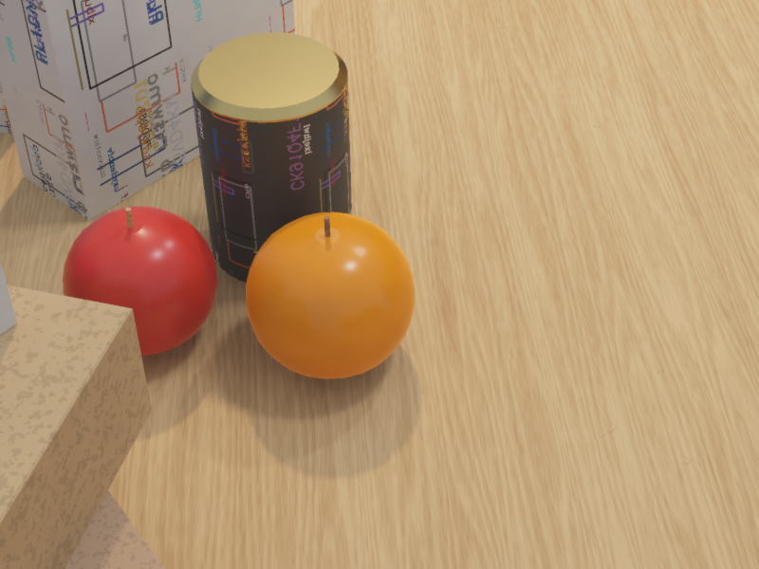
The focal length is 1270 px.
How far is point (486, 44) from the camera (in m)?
0.82
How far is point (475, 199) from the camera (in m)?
0.70
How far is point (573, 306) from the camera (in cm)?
63.6
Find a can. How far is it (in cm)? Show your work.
Location: (269, 139)
Edge pixels: (201, 164), (349, 145)
Size in the image = sqrt((349 - 201)^2 + (164 - 145)^2) = 149 px
True size: about 7.1 cm
Depth = focal length * true size / size in the image = 1270 * 7.1 / 149 = 60.5 cm
